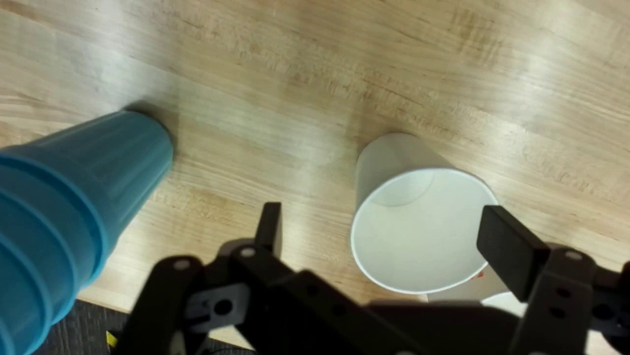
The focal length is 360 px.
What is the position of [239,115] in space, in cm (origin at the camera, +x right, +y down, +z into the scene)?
(-5.4, -4.4, 25.6)

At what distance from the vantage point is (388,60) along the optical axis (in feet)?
0.78

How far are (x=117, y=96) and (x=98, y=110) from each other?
0.061 feet

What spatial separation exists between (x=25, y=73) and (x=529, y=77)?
0.34 m

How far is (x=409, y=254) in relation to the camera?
8.88 inches

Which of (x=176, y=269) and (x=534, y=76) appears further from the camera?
(x=534, y=76)

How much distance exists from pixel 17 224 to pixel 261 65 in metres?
0.16

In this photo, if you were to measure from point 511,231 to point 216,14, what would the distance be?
0.21m

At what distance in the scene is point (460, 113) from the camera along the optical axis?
0.25m

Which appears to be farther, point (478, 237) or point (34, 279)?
point (478, 237)

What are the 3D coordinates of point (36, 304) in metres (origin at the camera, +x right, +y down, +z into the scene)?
(-0.099, 0.045, 0.129)

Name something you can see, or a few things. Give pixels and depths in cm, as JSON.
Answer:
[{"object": "worktop", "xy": [275, 93], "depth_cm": 24.9}, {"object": "white cup", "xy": [419, 230], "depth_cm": 24.5}]

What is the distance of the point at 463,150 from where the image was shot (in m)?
0.26

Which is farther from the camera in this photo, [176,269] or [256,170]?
[256,170]

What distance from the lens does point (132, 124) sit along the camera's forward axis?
231mm

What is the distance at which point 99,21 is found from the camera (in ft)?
0.77

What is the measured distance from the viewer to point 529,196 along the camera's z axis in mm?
276

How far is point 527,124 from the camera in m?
0.25
